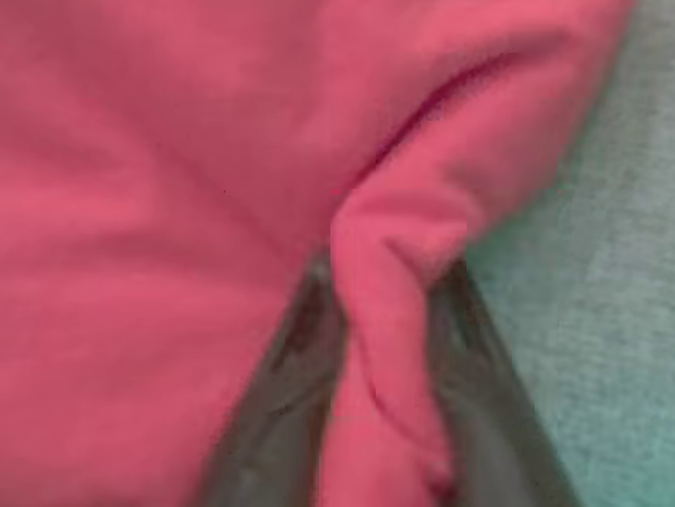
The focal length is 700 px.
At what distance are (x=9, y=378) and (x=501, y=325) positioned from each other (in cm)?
6.5

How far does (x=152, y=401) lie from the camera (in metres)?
0.09

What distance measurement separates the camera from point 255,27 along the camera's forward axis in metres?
0.10

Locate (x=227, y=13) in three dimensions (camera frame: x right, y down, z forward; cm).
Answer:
(-1.5, -3.3, 9.5)

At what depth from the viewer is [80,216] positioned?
101mm

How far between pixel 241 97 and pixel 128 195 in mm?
23

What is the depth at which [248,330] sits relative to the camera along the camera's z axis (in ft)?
0.32

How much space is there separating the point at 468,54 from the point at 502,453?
5.2 centimetres

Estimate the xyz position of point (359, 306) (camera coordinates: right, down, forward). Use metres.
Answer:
(0.003, 0.006, 0.086)

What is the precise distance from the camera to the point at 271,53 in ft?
0.31

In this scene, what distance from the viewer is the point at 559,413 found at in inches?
3.47

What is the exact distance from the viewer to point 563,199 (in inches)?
3.94

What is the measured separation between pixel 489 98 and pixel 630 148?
0.03m

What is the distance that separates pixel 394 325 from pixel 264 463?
2.2 centimetres

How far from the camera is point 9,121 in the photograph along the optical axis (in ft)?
0.34

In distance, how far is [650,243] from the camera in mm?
94

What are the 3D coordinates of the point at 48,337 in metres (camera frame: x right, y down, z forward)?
(-0.038, 0.011, 0.096)
